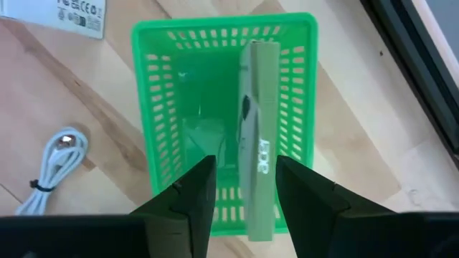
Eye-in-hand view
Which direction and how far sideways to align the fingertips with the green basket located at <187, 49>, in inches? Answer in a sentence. Measured left/right from the fingertips, the green basket located at <187, 49> sits 1.7 inches to the left.
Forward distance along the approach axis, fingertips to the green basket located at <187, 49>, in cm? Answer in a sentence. In the gripper's forward direction, the gap from the tips to the green basket located at <187, 49> measures 10.2 centimetres.
